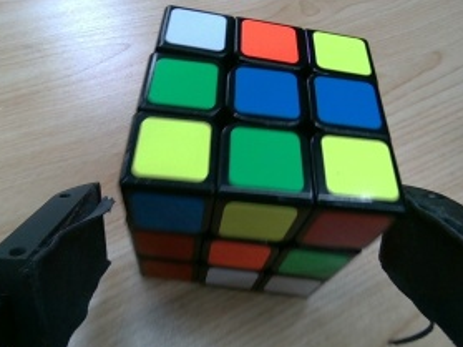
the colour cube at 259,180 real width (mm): 50
